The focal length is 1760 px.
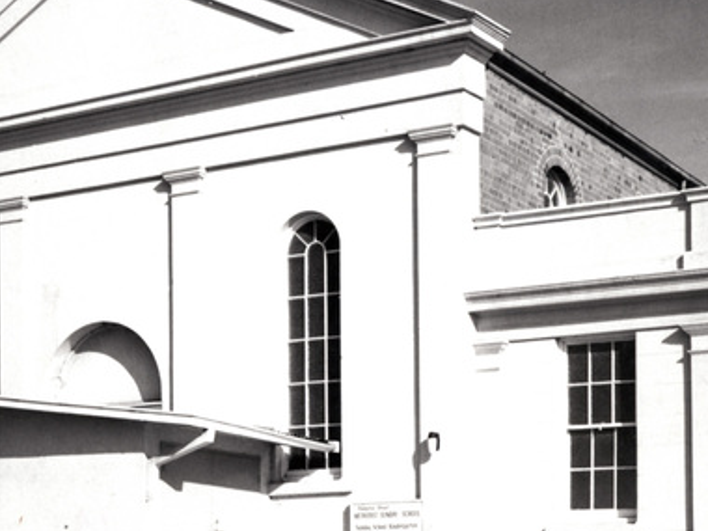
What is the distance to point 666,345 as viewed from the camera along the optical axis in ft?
65.3

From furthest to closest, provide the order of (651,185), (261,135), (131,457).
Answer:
(651,185) > (261,135) > (131,457)

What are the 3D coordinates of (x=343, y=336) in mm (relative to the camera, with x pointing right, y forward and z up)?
(-126, 21717, -872)

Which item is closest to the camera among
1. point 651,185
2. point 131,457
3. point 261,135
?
point 131,457

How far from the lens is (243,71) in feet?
74.8

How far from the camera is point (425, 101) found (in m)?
21.6

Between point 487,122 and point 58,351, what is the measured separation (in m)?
6.92

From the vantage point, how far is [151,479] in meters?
19.4

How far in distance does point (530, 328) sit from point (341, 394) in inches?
98.9

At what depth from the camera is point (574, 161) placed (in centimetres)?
2440

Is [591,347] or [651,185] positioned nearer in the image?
[591,347]

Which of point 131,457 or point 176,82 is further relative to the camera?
point 176,82

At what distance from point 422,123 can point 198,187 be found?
3.41m

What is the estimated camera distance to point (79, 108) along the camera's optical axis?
79.3 feet

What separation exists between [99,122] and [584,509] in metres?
8.68

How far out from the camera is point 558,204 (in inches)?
950

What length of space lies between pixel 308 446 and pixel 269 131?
13.8ft

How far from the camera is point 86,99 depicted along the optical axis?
24.2 metres

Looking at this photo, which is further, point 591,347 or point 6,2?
point 6,2

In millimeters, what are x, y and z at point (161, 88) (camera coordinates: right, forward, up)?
(-2553, 23495, 2340)

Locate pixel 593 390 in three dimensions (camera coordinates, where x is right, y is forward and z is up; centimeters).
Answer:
(279, 2054, -146)

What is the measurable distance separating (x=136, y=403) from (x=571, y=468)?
6344 mm

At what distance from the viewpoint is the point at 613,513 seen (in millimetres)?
20182
